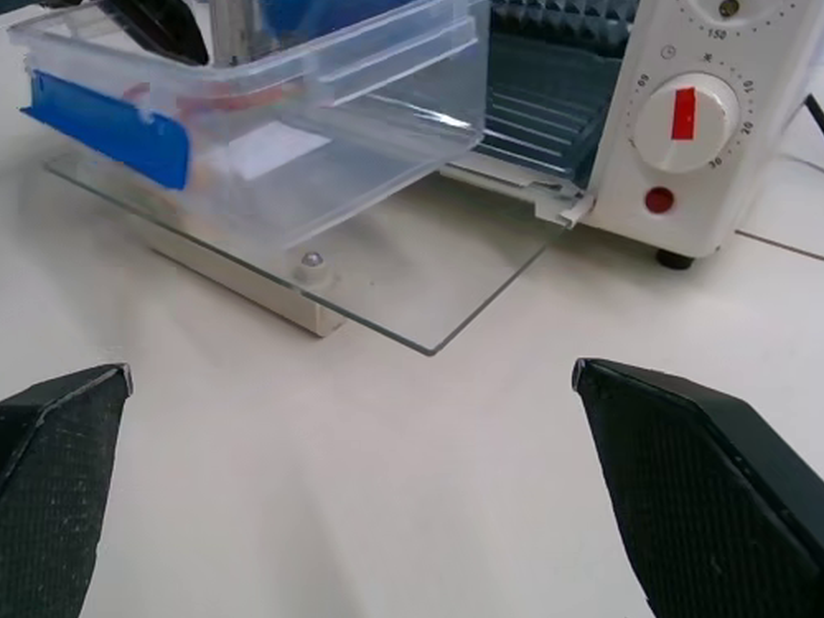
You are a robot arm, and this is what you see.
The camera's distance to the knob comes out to 262 mm.
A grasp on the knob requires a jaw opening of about 35 mm.
